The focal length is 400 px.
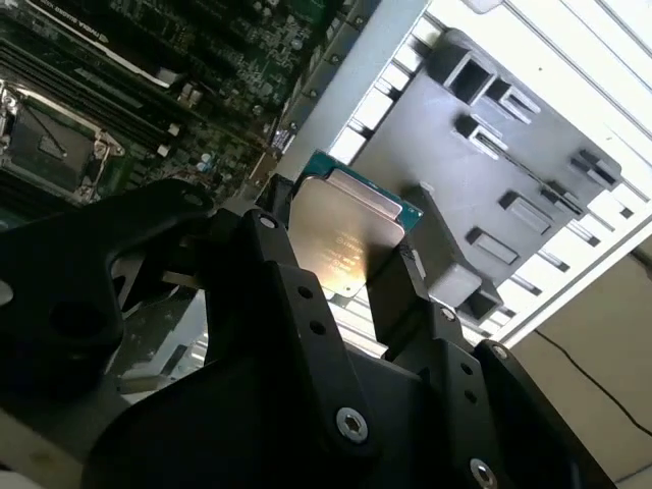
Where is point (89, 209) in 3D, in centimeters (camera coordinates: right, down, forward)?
(-4.9, -0.7, 8.3)

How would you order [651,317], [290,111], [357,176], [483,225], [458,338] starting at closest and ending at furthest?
[458,338]
[357,176]
[290,111]
[483,225]
[651,317]

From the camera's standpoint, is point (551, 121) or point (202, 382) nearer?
point (202, 382)

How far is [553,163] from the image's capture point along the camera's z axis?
368 mm

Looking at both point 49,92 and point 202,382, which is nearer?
point 202,382

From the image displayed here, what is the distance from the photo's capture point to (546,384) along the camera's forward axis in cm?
177.8

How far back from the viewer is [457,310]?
1.352ft

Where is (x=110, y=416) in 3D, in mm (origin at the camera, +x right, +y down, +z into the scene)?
(-32, 26, 60)

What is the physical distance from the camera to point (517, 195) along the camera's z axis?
38.0 centimetres

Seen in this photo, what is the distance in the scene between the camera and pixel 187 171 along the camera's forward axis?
1.143 feet

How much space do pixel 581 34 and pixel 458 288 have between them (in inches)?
9.40

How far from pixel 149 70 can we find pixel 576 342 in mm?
1865

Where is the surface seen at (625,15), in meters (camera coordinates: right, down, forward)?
(0.238, -0.181, 0.317)

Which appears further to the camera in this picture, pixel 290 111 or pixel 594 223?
pixel 594 223

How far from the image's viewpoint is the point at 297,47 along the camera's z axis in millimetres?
299

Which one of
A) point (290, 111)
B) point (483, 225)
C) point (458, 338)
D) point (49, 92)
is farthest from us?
point (483, 225)

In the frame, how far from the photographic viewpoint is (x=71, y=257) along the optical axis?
0.231ft

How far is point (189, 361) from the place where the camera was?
0.281 m

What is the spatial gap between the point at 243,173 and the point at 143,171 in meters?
0.086

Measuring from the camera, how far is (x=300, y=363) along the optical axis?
0.068 meters

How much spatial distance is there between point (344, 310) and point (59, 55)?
1.156 feet

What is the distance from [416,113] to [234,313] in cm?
29.9

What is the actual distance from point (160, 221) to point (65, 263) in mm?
26
